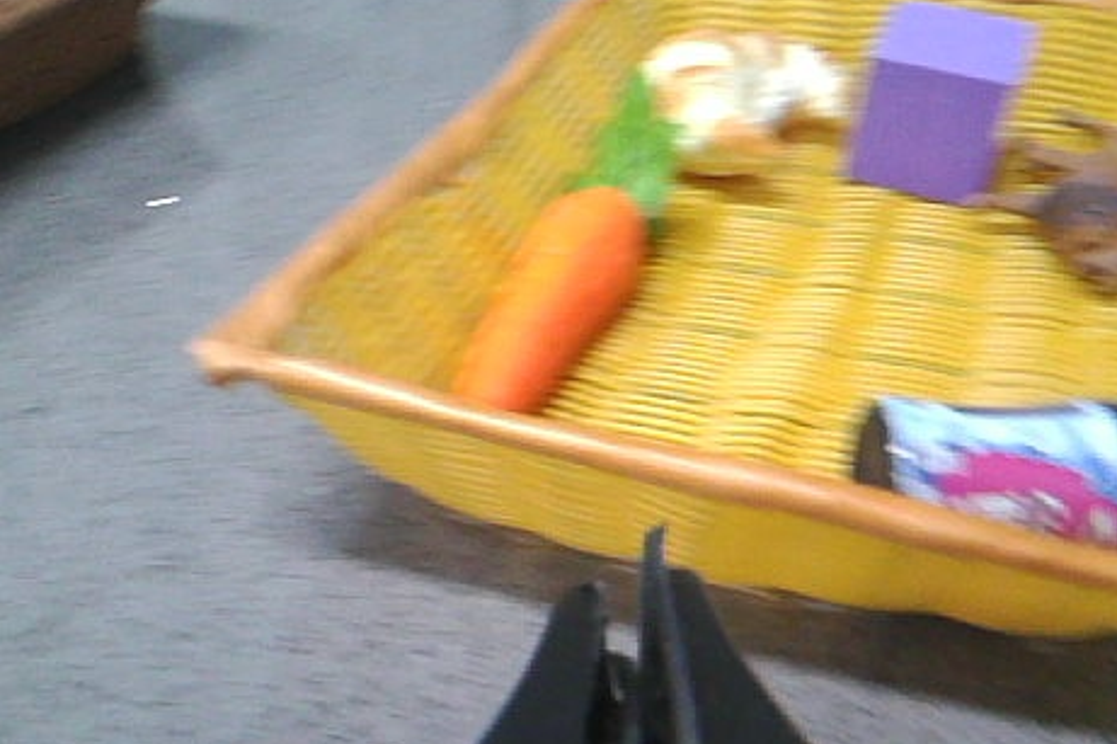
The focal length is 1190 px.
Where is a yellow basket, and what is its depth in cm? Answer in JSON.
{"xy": [803, 296], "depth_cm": 45.5}
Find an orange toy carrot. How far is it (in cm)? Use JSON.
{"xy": [577, 262], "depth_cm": 40.5}
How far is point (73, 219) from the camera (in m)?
0.49
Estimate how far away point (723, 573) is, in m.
0.31
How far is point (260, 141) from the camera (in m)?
0.57
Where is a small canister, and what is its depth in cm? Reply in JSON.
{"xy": [1084, 468], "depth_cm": 30.0}
